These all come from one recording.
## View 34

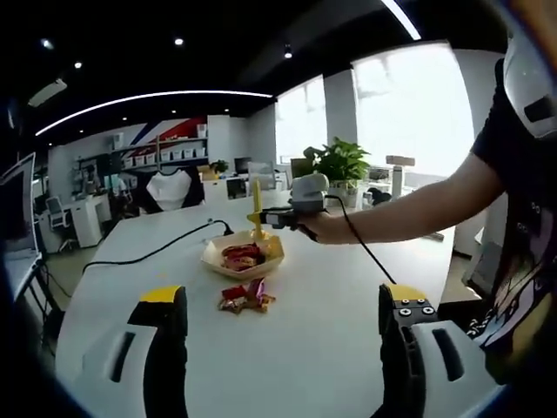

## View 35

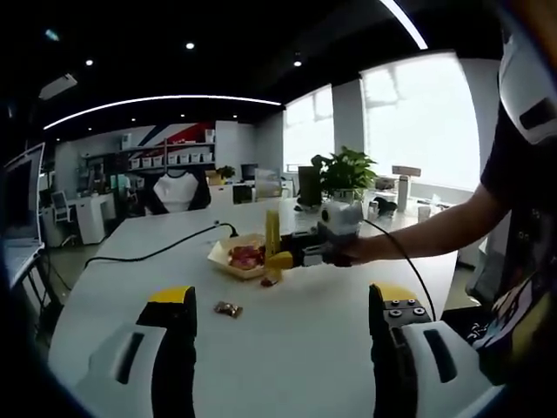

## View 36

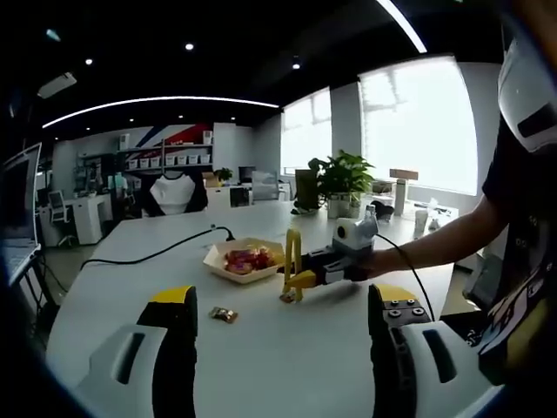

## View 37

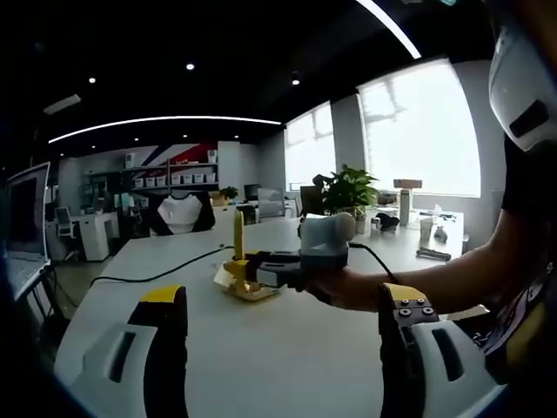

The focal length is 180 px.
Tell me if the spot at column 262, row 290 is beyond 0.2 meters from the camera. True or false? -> true
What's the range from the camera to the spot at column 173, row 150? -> 4.376 meters
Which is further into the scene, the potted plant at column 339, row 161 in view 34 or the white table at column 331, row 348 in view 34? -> the potted plant
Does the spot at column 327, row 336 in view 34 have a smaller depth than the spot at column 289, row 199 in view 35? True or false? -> true
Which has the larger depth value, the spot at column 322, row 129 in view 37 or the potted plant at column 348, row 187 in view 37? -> the spot at column 322, row 129 in view 37
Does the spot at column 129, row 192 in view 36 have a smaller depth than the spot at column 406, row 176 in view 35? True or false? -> false
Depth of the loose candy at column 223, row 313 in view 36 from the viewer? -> 0.255 meters
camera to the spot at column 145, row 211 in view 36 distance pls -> 0.895 meters
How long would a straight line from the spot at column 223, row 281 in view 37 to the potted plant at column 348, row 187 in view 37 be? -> 0.738 meters
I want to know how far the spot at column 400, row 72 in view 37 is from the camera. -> 1.587 meters
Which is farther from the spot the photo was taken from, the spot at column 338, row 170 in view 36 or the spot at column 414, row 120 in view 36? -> the spot at column 414, row 120 in view 36
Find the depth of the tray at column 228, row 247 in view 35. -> 0.492 meters
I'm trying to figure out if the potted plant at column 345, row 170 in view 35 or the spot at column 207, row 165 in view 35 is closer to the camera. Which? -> the potted plant at column 345, row 170 in view 35
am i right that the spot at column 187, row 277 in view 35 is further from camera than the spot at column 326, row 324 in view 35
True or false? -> true
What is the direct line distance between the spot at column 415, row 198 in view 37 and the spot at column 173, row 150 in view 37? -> 5.640 meters
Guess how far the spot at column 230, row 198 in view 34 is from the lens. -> 2.942 meters
